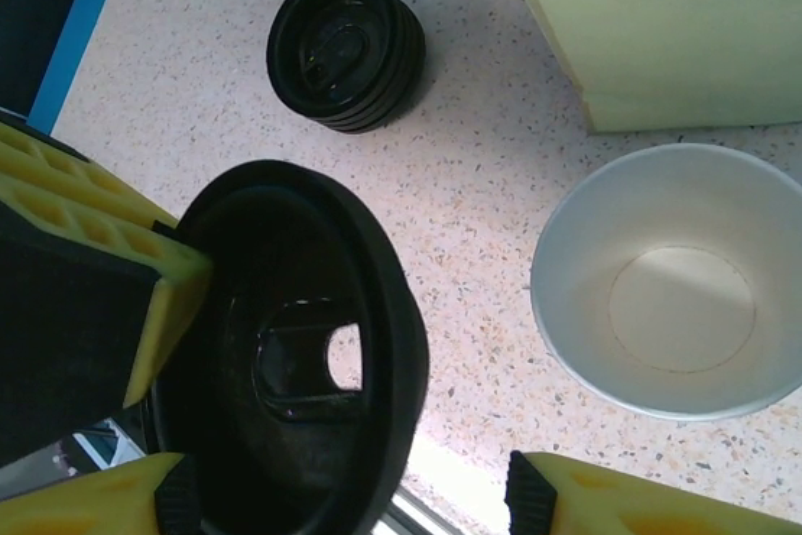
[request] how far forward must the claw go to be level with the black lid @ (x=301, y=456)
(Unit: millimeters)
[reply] 31 mm
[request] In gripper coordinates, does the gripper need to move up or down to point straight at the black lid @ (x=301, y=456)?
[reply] down
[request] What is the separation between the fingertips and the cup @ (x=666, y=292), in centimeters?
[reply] 23.6 cm
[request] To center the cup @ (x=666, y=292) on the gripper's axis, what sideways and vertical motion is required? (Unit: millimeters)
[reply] right 153 mm; down 57 mm
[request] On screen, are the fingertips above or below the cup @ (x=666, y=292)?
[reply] below
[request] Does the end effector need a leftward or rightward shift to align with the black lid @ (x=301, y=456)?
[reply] left
